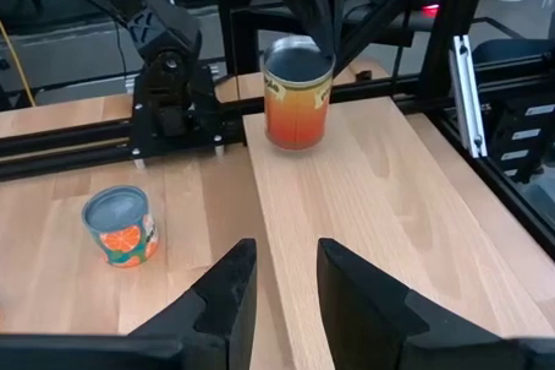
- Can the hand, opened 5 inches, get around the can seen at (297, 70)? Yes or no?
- Yes
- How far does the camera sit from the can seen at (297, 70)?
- About 36.6 centimeters
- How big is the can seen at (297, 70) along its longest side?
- About 11.2 centimeters
